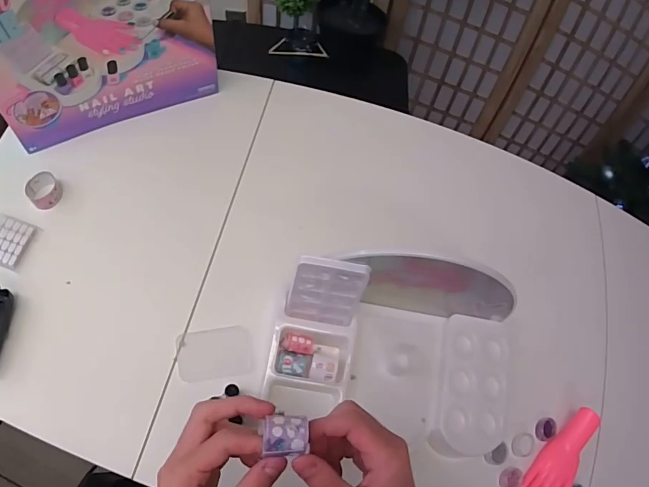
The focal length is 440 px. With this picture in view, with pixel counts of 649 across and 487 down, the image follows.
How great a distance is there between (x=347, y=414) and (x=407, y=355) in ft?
0.695

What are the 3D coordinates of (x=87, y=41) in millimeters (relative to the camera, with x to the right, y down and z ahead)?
(-269, -262, 448)

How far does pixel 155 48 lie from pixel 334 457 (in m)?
0.522

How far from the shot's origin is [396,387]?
47.1 centimetres

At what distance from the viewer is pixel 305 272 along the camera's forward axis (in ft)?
1.384

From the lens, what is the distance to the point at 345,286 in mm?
435

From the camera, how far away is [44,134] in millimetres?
541

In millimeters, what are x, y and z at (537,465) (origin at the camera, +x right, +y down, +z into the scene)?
(299, 260, 475)

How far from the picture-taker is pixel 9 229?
19.09 inches

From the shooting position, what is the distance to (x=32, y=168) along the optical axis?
1.769 feet

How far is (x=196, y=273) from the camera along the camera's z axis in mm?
512

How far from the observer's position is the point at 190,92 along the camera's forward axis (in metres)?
0.617

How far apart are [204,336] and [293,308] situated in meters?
0.111

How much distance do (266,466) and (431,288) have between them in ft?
0.880

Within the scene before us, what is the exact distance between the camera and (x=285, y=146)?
61.6cm

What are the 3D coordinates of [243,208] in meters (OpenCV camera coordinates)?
(-0.104, -0.045, 0.563)

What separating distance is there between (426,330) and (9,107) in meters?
0.608
